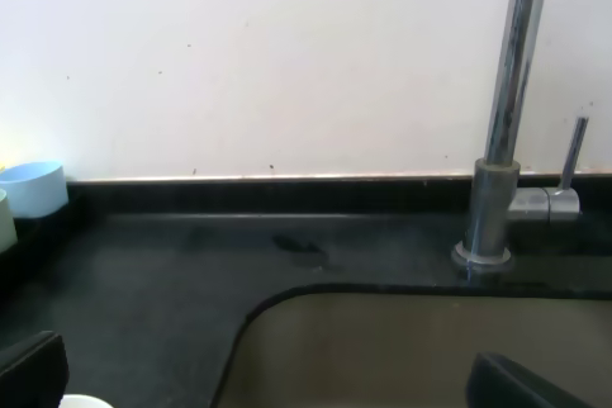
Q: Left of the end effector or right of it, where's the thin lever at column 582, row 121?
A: right
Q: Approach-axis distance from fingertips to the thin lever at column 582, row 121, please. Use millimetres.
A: 282
